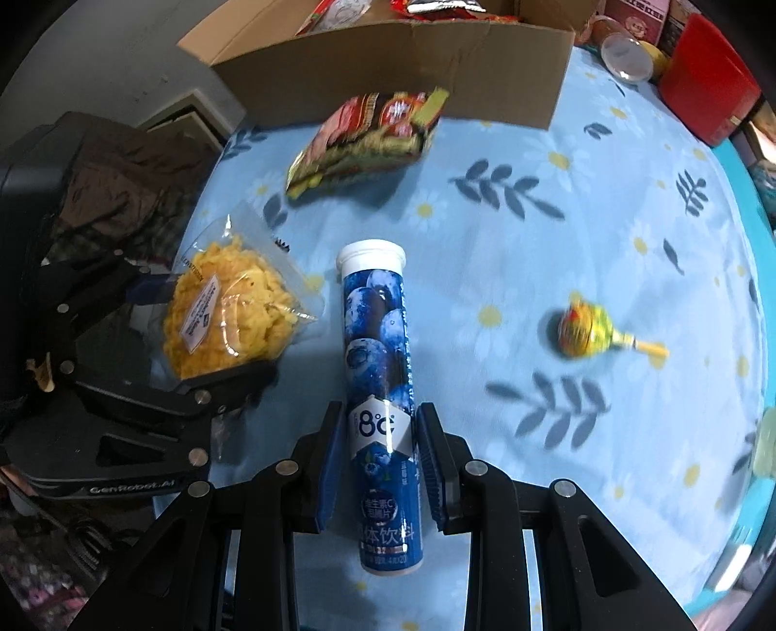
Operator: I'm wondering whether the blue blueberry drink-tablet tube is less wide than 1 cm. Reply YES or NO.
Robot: NO
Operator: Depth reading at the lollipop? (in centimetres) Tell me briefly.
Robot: I'd estimate 11 cm.
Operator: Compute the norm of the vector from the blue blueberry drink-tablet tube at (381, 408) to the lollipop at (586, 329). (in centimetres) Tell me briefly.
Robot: Approximately 9 cm.
